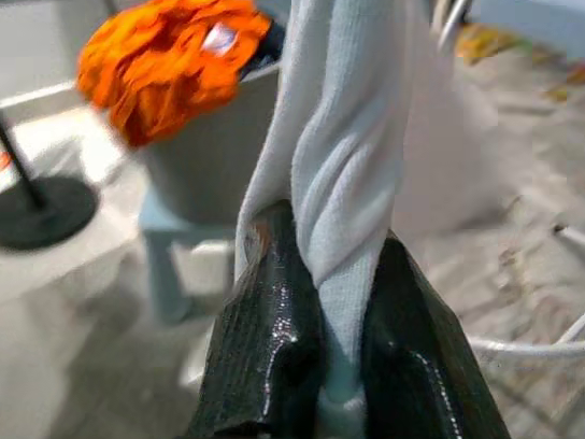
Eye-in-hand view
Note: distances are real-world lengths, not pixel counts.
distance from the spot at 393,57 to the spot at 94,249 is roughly 1158 millimeters
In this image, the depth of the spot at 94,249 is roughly 1096 millimeters.
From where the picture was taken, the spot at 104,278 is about 1032 millimeters away.
